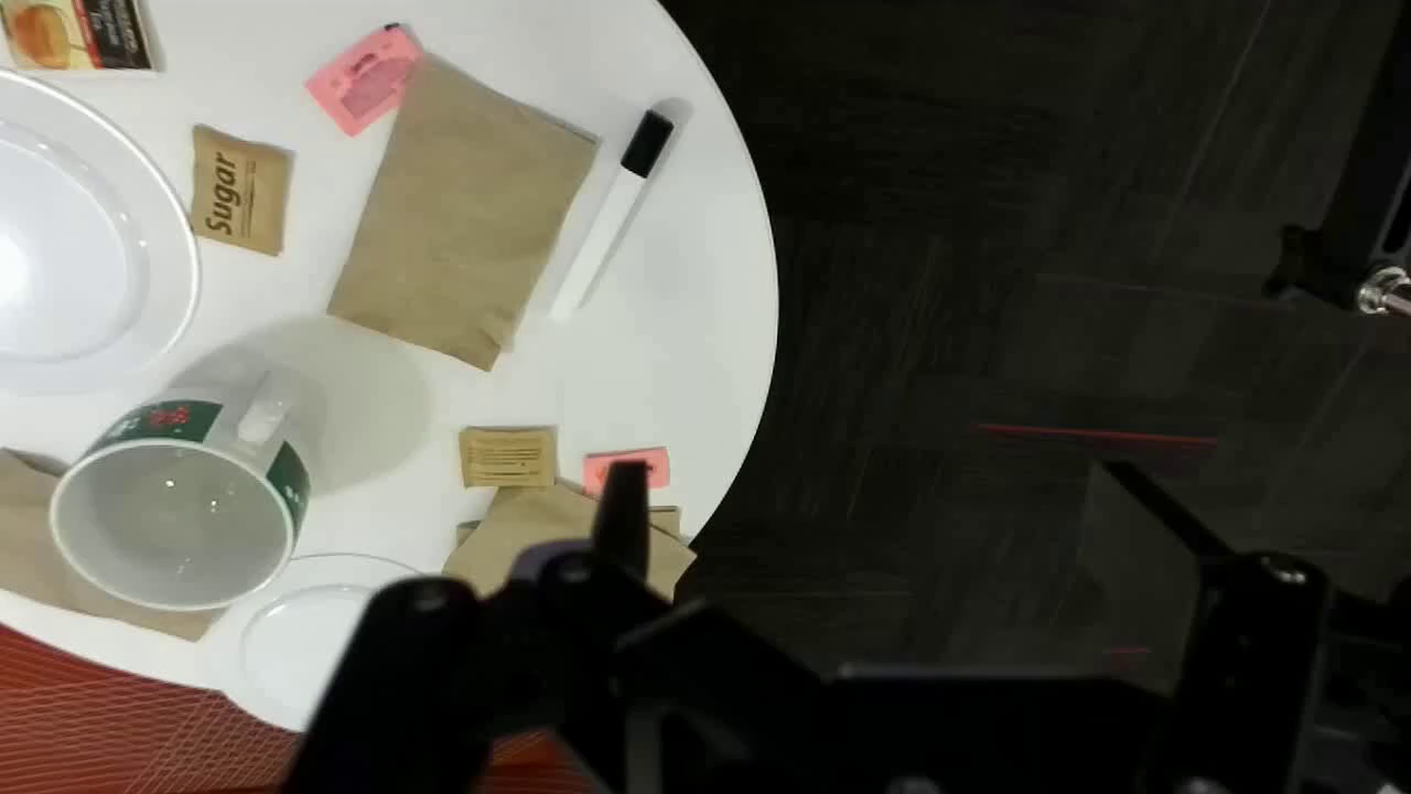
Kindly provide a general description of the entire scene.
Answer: A round white table holds a mug, plates, brown napkins, small brown and pink packets, and a white marker-like object with a black cap. The table stands above a dark floor, with a red patterned surface visible at the lower left. Dark parts of a gripper extend across the bottom of the view.
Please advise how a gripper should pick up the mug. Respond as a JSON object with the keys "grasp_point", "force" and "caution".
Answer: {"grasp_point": "the handle or the rim of the mug", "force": "firm enough to prevent slipping, but gentle", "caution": "Keep the mug upright and avoid striking the nearby plates."}
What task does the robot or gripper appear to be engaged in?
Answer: It appears to be tidying or arranging the items on a table, although the exact task is not certain.
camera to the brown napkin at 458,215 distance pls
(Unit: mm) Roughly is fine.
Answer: 483 millimetres
